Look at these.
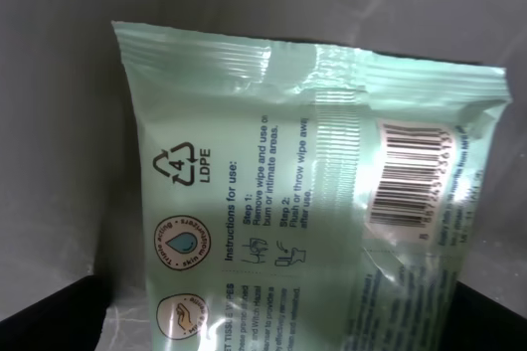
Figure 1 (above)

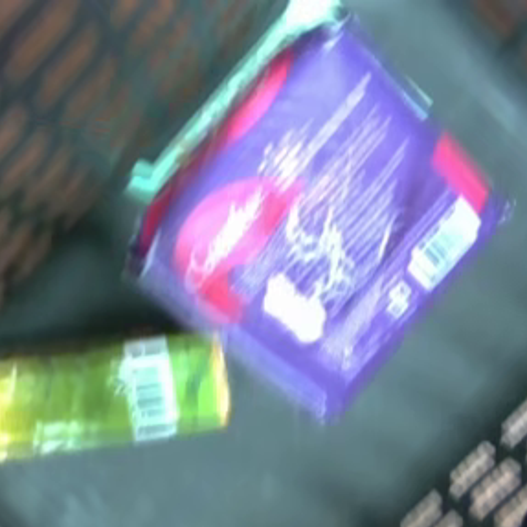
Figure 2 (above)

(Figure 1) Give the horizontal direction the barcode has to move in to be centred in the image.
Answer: left
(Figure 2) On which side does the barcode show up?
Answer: left
